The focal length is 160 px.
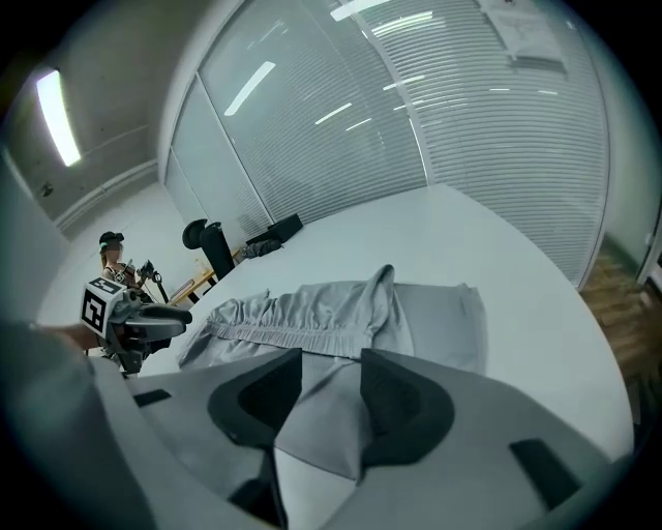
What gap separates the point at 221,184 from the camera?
43.63 inches

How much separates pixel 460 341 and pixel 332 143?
0.847 m

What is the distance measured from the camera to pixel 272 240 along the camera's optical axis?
0.652 metres

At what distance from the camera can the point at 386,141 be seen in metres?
0.539

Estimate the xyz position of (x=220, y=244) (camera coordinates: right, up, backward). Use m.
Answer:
(-0.746, 0.155, -0.922)

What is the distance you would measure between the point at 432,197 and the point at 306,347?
0.535m

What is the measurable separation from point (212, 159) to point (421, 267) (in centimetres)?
164.2

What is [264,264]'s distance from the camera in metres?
0.537

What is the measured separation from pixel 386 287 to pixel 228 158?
4.611 feet

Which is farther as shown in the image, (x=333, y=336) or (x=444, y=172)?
(x=444, y=172)

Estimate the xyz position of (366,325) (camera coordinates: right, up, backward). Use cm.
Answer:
(3.5, -5.7, -14.6)

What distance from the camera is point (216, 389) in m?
0.046

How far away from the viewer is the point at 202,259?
2200 mm

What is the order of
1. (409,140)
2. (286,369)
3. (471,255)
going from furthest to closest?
1. (409,140)
2. (471,255)
3. (286,369)

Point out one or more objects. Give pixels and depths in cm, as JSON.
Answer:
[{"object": "pants", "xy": [311, 316], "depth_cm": 18.7}]

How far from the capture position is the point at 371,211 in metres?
0.532

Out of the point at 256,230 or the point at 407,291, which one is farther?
the point at 256,230

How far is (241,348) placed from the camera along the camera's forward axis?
7.36 inches
